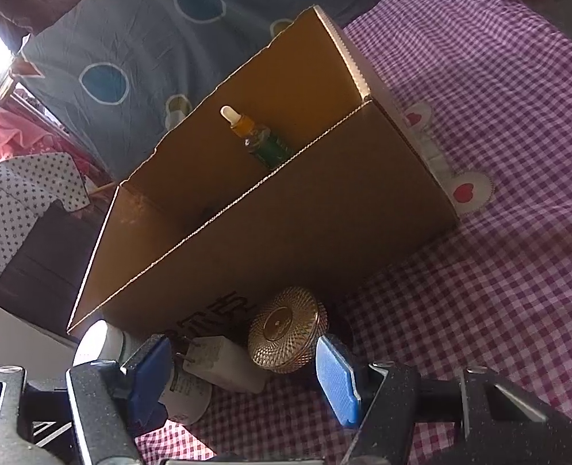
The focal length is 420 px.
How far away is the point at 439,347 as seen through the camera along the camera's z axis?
21.8 centimetres

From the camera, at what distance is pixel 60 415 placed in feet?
0.248

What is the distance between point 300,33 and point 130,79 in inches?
55.87

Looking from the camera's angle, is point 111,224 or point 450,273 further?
point 111,224

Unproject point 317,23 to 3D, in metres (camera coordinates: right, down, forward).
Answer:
(0.031, -0.185, 0.351)

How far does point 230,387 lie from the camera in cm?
29.2

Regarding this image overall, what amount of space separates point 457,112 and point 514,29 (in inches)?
4.07

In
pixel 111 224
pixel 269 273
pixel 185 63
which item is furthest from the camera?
pixel 185 63

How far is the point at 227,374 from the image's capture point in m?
0.273

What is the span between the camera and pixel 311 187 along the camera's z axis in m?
0.227

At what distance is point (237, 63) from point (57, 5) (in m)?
0.710

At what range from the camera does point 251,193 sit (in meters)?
0.228

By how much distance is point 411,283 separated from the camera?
255mm

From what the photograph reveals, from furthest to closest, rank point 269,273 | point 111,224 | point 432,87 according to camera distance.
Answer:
point 111,224, point 432,87, point 269,273

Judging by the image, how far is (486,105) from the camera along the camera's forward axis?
0.291 metres

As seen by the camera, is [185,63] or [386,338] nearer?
[386,338]

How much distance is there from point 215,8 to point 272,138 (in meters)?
1.233

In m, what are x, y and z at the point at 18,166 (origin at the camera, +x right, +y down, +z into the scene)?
(-0.882, -0.227, 1.220)

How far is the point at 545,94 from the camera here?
0.252 meters

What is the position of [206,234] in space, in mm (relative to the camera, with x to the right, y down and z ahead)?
(-46, 1, 246)

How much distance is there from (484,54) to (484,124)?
0.087 metres

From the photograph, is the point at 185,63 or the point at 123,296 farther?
the point at 185,63

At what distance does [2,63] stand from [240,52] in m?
1.209
